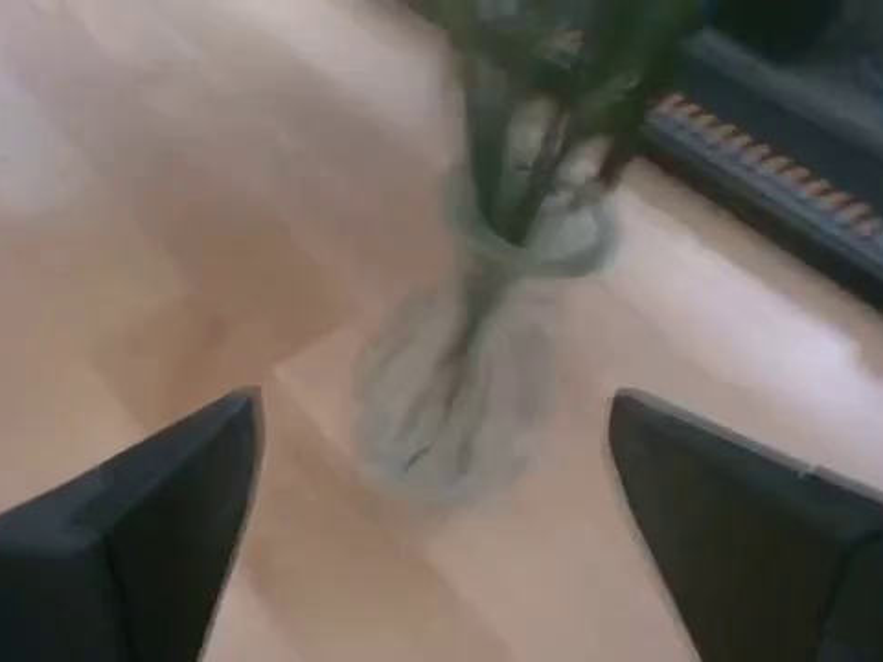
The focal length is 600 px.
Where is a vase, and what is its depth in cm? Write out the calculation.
Position in the image: (486, 394)
Endpoints: (406, 302), (554, 359)
Size in the image = √((554 − 406)² + (359 − 302)²) = 159 px
Real size ≈ 6.6 cm
Distance = focal length × real size ÷ size in the image = 600 × 6.6 ÷ 159 = 24.9 cm
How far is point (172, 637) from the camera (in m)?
0.075
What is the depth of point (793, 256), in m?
0.303
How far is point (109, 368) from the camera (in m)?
0.216
